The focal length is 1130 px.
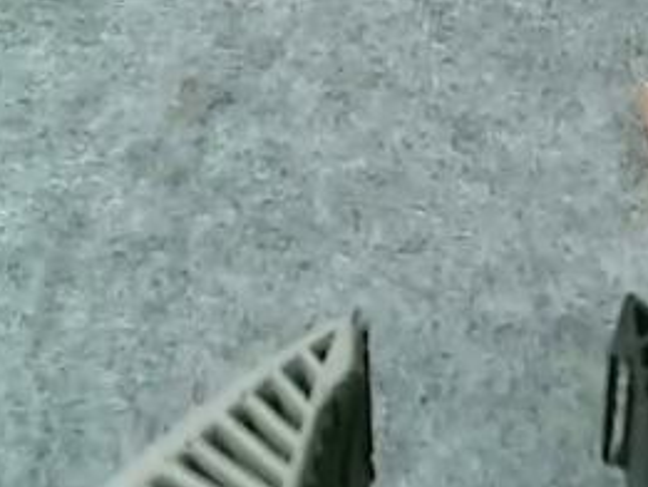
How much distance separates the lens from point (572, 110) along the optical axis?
22.1cm

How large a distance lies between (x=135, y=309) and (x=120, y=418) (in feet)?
0.065

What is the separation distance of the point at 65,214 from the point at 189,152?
0.025 meters

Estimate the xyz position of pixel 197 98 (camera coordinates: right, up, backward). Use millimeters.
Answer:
(-25, 29, -230)

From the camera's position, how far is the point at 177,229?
0.218 meters

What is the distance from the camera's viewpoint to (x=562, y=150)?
0.217 meters

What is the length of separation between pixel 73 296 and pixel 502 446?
8.2 centimetres

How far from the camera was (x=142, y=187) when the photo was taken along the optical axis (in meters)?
0.222

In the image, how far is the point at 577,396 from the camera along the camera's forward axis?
0.656 ft

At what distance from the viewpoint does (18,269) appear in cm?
21.6

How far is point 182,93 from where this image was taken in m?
0.231

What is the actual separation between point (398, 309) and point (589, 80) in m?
0.062

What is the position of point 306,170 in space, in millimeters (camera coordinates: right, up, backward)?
(-3, 14, -222)

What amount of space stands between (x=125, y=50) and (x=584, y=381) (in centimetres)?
11.1

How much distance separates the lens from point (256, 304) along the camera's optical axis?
21.0 cm

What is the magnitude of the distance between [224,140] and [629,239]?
0.267 feet

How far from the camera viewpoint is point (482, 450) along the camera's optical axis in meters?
0.197

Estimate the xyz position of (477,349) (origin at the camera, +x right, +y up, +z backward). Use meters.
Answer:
(0.028, -0.019, -0.205)
